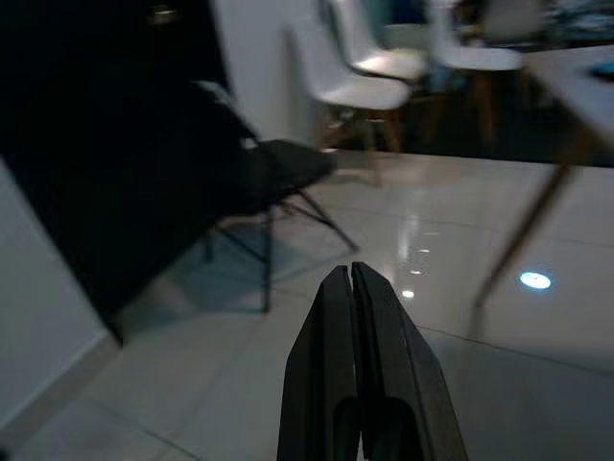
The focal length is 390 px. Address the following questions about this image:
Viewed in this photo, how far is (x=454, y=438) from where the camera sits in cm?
6.6

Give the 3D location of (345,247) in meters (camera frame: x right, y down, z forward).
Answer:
(0.131, 0.072, 1.383)

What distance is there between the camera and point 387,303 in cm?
8.8

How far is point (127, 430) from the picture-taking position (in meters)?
0.921

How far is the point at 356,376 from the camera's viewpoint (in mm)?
74

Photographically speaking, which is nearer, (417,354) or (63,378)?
(417,354)

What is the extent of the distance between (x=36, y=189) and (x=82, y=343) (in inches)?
16.14

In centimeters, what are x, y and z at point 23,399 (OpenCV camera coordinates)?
(-66.8, 40.4, 93.3)

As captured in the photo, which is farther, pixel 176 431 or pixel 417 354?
pixel 176 431

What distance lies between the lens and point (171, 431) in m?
0.909

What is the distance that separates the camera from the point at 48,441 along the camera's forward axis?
929 mm

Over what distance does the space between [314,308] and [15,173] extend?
3.317 feet

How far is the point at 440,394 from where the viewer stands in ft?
0.238

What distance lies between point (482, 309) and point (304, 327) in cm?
112.7

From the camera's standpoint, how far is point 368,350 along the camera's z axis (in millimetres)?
77

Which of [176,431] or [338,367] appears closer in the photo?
[338,367]

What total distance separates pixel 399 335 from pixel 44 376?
1.154 meters

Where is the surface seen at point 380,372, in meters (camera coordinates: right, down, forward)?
(0.013, 0.027, 0.073)

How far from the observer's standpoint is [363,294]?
0.090 m

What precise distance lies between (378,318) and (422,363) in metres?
0.012
